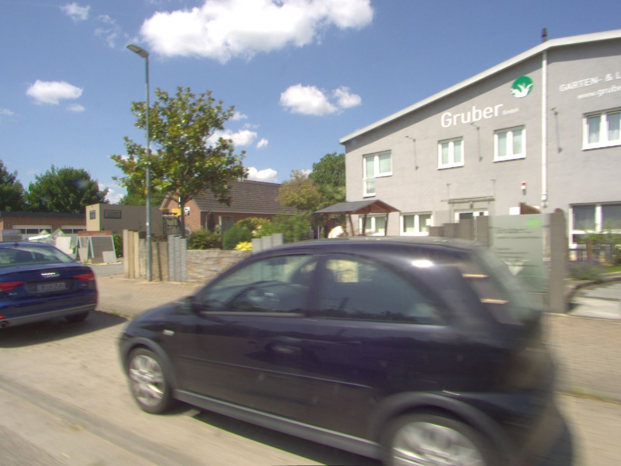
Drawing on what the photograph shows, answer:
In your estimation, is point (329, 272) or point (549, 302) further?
point (549, 302)

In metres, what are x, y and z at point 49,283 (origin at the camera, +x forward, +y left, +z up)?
(5.84, 3.96, -0.74)

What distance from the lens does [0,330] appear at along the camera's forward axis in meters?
6.24

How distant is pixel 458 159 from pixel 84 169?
140 ft

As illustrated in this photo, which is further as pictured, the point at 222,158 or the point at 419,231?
the point at 419,231

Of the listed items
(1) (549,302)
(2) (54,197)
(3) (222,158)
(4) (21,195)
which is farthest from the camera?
(2) (54,197)

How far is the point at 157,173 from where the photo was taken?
12043mm

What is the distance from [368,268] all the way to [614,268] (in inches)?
435

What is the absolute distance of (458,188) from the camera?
55.1ft

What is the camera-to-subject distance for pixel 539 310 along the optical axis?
6106mm

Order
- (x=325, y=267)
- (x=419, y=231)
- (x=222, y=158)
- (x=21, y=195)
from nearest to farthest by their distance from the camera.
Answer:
(x=325, y=267), (x=222, y=158), (x=419, y=231), (x=21, y=195)

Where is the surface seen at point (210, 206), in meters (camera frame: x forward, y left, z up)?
(31.50, 8.15, 2.06)

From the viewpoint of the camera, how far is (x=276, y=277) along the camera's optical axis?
4.15 meters

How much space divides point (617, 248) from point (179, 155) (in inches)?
507

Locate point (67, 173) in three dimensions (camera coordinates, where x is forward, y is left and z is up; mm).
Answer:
(41621, 26113, 6101)

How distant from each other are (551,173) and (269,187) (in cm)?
2942

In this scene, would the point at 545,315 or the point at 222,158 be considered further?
the point at 222,158

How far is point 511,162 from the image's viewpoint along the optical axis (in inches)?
602

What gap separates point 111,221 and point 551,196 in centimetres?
2454

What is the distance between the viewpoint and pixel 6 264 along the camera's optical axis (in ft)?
18.7

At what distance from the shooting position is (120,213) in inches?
1092

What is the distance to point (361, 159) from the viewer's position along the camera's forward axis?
20.5 metres

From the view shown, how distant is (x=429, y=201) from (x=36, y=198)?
41.3m
